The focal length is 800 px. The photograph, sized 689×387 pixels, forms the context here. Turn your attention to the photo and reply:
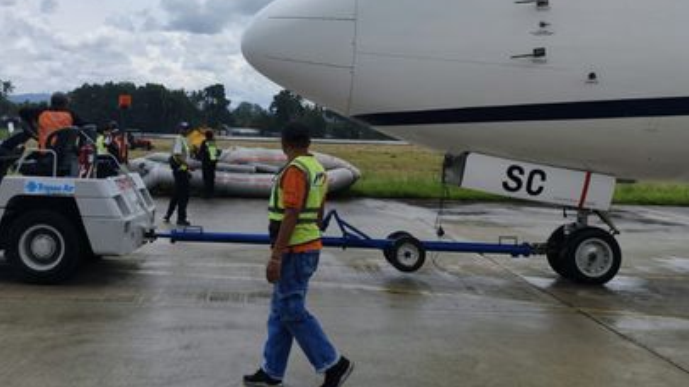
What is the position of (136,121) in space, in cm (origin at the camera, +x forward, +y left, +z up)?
(3725, 984, 340)

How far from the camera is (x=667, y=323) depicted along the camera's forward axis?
7361 millimetres

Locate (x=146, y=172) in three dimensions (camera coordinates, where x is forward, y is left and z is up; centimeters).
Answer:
(1690, 423, 45)

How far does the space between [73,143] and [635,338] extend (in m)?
5.53

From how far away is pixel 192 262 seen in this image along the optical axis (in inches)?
368

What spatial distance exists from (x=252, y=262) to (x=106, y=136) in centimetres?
510

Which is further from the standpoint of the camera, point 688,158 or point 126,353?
point 688,158

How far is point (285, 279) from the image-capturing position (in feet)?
15.9

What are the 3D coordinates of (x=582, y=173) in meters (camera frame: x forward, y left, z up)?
(8.33, -2.40, 0.21)

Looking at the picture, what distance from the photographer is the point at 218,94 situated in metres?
46.3

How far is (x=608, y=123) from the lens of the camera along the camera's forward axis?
7.70m

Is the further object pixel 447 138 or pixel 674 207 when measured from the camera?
pixel 674 207

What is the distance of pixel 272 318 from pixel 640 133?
4473mm

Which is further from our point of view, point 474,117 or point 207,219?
point 207,219

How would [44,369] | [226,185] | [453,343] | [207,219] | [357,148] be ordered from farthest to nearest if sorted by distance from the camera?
1. [357,148]
2. [226,185]
3. [207,219]
4. [453,343]
5. [44,369]

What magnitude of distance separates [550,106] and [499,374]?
303 cm

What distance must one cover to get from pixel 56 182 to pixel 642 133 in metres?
5.59

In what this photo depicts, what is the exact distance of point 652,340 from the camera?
670 centimetres

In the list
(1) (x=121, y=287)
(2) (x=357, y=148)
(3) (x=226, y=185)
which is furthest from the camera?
(2) (x=357, y=148)

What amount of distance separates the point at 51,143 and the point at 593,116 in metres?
5.29

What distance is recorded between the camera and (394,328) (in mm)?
6643

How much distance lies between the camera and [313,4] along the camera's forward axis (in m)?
7.60

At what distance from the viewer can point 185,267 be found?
8998 millimetres
